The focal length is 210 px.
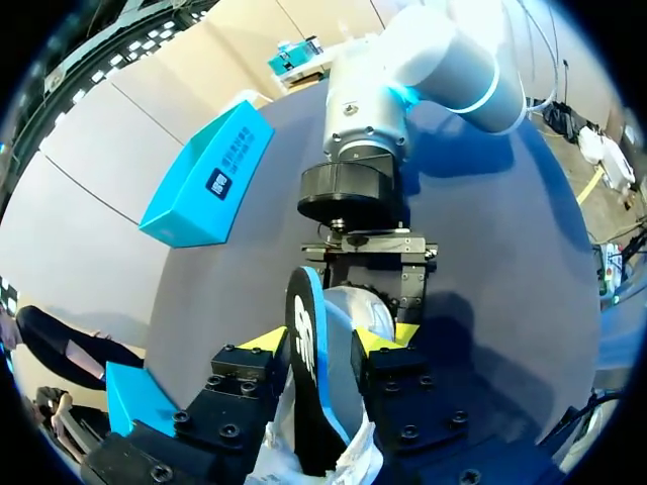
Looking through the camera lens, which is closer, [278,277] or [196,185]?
[278,277]

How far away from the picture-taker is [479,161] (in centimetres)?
23.6

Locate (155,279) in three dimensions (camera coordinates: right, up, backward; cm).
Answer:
(-117.6, -22.6, -116.1)

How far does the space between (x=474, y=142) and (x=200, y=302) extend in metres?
0.59

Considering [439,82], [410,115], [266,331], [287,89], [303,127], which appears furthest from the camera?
[287,89]

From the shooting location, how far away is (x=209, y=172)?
0.37 metres

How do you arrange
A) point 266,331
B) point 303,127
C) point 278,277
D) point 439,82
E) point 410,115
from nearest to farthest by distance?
point 439,82, point 266,331, point 278,277, point 410,115, point 303,127

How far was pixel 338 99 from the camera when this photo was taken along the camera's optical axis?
0.19 metres

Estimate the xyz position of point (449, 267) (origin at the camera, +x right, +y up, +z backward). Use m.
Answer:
(0.143, -0.022, -0.209)

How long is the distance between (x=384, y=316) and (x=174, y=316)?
19.44 inches

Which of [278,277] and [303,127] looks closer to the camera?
[278,277]

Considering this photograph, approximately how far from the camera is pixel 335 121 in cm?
18.8

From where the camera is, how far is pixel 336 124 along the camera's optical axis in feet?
0.61

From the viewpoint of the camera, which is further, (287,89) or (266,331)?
(287,89)

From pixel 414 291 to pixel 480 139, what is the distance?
0.30 metres

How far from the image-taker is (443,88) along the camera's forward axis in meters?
0.13

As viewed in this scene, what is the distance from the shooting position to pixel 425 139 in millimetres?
298

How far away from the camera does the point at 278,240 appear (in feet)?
1.13

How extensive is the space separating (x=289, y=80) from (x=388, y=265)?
72.60 inches

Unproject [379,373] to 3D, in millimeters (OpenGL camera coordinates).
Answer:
(22, -48, -70)

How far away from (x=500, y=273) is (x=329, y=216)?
0.662 feet

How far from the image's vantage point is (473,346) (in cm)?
16.1

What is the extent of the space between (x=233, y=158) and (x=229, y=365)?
18.29 inches
